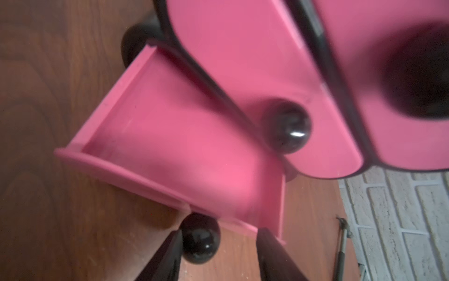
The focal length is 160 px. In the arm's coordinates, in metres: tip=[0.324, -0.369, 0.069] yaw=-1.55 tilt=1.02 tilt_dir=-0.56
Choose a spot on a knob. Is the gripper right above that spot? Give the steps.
Knob: at (200, 239)
Spot straight below the gripper: (219, 230)
Offset right in the picture ≈ -0.012 m
Offset up in the picture ≈ -0.003 m
Picture right, in the arm's axes = (cos(yaw), sin(yaw)) = (cos(-1.55), sin(-1.55)) = (0.021, -1.000)
Picture up, in the arm's axes = (-sin(yaw), cos(yaw)) = (1.000, 0.021)
Move = offset right × picture right + offset up × picture up = -0.012 × (0.021, -1.000) + (-0.003) × (1.000, 0.021) = (-0.003, 0.012) m
Goal = tip + move = (0.324, -0.369) + (-0.003, 0.012) = (0.321, -0.357) m
Distance to move = √((-0.003)² + 0.012²) = 0.012 m
Lined up (within 0.02 m)? 0.012 < 0.02, so yes
